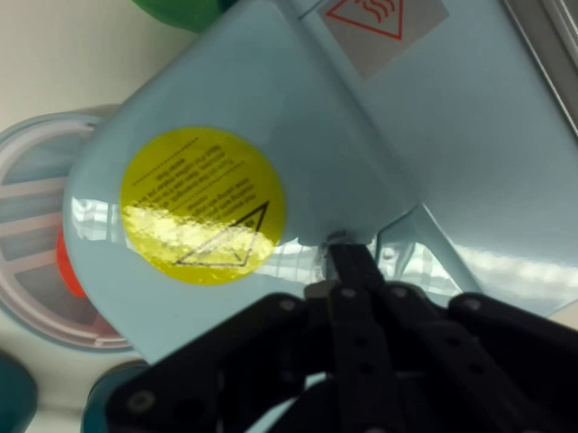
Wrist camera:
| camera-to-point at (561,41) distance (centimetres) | 16.1 |
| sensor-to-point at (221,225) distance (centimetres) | 17.3 |
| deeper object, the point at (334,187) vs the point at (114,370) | point at (114,370) |
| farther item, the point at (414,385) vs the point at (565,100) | point at (565,100) |
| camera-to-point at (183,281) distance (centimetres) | 18.2 |
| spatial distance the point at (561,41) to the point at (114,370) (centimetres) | 45.2 |
